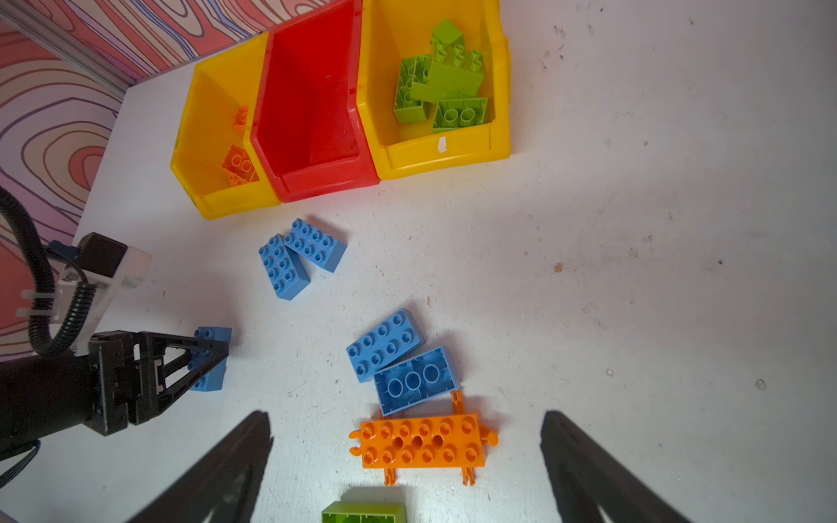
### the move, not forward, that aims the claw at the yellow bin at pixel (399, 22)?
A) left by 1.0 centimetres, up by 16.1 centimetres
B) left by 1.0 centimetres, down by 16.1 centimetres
A)

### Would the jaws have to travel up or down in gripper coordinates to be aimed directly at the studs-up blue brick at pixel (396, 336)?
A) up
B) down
B)

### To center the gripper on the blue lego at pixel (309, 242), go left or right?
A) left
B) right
A)

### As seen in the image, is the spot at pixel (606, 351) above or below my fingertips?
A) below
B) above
B)

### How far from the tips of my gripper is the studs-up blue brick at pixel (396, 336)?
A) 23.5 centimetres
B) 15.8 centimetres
B)

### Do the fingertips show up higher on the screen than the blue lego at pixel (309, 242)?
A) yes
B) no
B)

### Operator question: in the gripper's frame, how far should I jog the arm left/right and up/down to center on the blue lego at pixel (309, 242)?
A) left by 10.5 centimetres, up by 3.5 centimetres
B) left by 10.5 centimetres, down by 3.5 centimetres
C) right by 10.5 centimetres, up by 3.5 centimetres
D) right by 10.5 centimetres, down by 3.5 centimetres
B)

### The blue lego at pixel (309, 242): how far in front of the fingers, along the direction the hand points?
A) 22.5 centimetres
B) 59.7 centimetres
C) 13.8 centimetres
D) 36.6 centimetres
A)

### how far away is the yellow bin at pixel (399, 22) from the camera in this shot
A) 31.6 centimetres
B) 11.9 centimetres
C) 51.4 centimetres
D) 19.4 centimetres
A)

